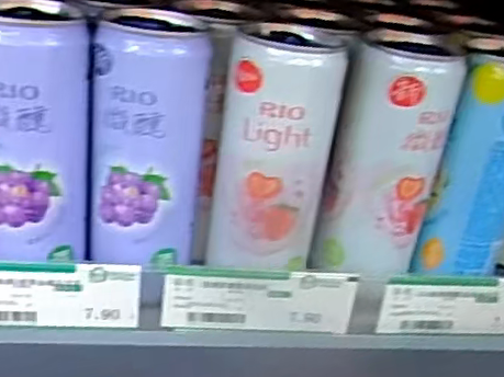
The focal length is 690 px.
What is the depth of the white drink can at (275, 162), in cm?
35.9
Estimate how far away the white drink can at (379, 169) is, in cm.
37.5
